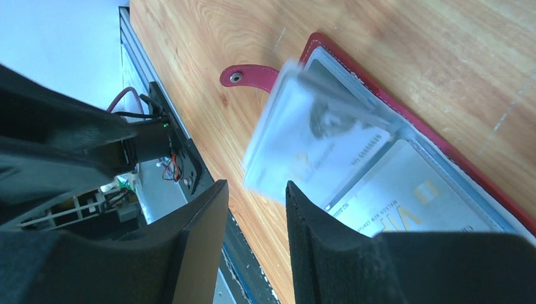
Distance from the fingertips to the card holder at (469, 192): 10.1cm.
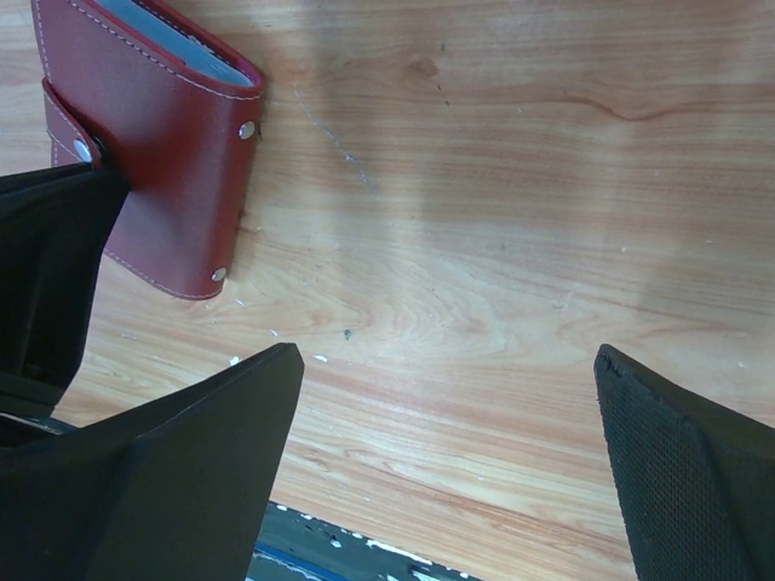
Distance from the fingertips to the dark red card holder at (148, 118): 12.7cm.
